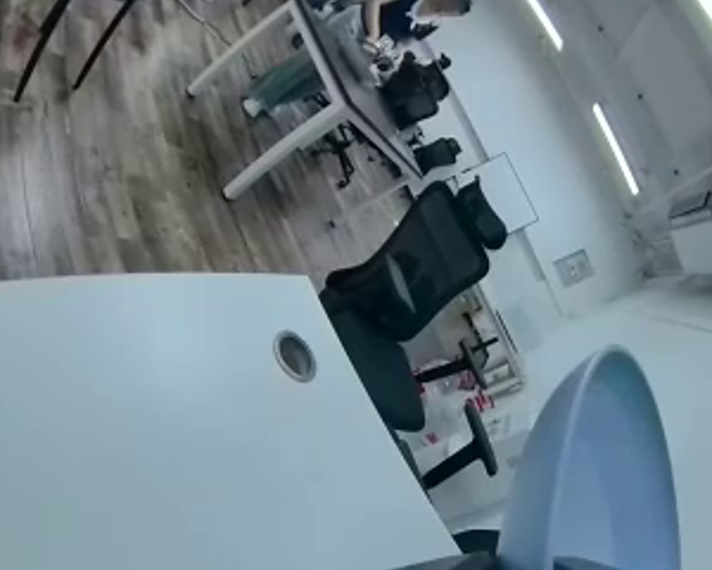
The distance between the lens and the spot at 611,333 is 2.87 m.
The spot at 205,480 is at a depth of 0.26 m.
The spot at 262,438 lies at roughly 0.33 m from the camera.
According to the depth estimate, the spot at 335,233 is 2.92 m from the camera.
